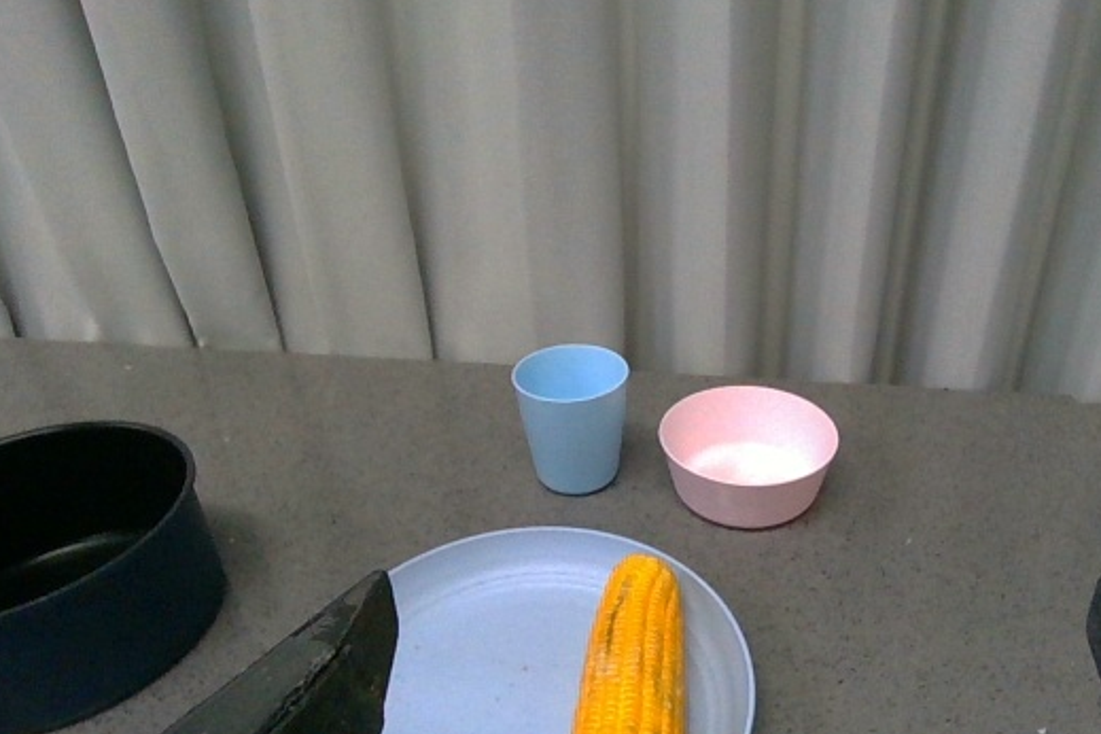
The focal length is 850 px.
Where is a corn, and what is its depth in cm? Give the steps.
Location: (631, 703)
Opposite edges: (579, 699), (687, 711)
Apparent span = sqrt((687 - 579)**2 + (711 - 699)**2) = 109 px
Real span ~ 4.9 cm
Distance from the camera = focal length * real span / apparent span = 850 * 4.9 / 109 = 38.2 cm
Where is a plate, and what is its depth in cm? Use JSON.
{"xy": [476, 671], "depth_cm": 43.6}
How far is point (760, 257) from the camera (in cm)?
69.3
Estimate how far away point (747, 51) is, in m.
0.60
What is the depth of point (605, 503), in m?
0.57
